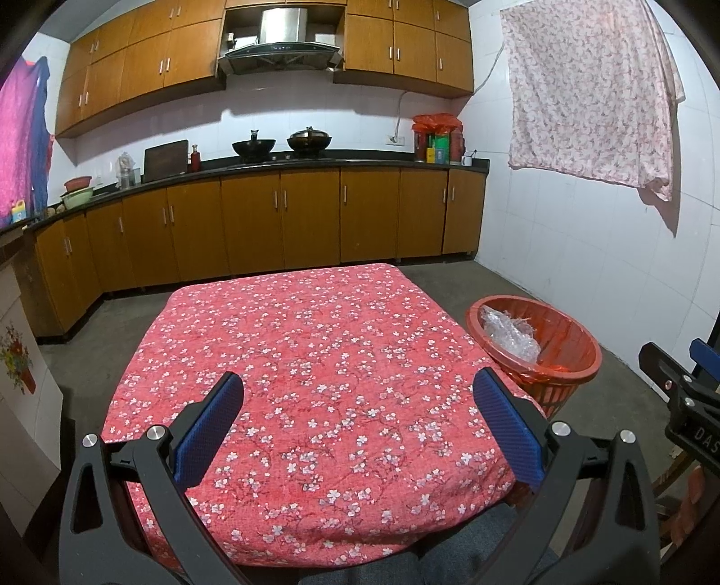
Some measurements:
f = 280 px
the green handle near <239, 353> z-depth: green handle not visible
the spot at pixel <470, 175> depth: 1.88 m
